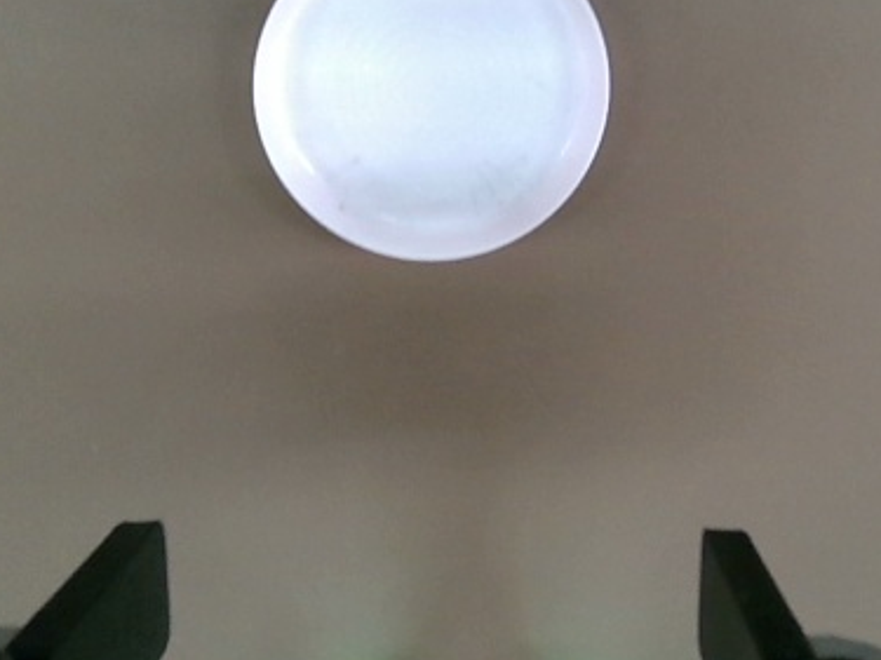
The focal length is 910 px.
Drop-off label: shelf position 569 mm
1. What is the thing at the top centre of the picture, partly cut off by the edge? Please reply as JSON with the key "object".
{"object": "shallow white dish, like a plate or bowl"}
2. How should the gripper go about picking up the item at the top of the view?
Grip it gently by the rim and keep it level as it lifts.
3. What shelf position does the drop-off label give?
569 mm
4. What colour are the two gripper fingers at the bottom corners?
Black or very dark grey
5. What's the approach-axis offset to the point at column 433, row 83 from the fingertips, in mm? A rough figure will do. Don't use digits.
Three hundred thirty-nine millimetres.
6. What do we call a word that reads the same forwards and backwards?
A palindrome
